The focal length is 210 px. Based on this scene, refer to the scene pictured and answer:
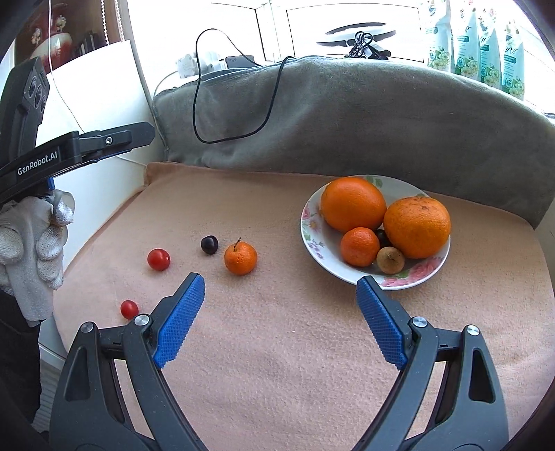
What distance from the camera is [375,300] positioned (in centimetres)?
8.4

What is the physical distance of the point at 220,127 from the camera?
1.112 ft

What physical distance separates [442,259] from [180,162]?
52.0 centimetres

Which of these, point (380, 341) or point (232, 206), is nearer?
point (380, 341)

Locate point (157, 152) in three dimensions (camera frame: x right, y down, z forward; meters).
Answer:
(-0.309, -0.170, 0.463)

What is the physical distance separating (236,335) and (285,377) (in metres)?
0.063

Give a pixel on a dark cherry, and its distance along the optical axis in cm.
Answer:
(209,245), 26.2 cm

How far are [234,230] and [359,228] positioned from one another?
0.167m

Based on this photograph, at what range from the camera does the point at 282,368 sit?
0.149 metres

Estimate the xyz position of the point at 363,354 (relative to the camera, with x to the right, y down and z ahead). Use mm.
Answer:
(73, 116, 146)

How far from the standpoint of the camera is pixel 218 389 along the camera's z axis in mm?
137

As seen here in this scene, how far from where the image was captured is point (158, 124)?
0.419 meters

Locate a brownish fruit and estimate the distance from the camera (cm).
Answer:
(390, 260), 17.5 cm

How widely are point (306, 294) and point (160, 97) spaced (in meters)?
0.487

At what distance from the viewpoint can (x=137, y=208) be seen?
389 mm

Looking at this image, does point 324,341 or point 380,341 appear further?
point 324,341

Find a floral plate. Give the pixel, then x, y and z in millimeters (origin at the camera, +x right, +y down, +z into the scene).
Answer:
(413, 189), at (183, -40, 248)

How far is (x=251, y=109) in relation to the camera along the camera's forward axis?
11.62 inches

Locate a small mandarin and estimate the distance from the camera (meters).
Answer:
(359, 246), 0.191 meters

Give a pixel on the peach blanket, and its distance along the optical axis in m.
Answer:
[295,347], 0.164 m

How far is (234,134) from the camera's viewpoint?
0.339m

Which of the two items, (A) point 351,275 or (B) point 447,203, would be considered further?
(B) point 447,203
